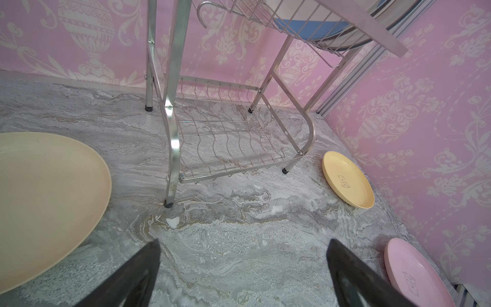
<question>What's the along-axis gap between the gripper tips and the cream plate at pixel x=47, y=191? Reply in plain English.</question>
<answer>Still 0.135 m.</answer>
<question>For alignment with the cream plate at pixel x=47, y=191, would you move the gripper left or right? Reply in plain English.</question>
<answer>Pretty sure it's left.</answer>
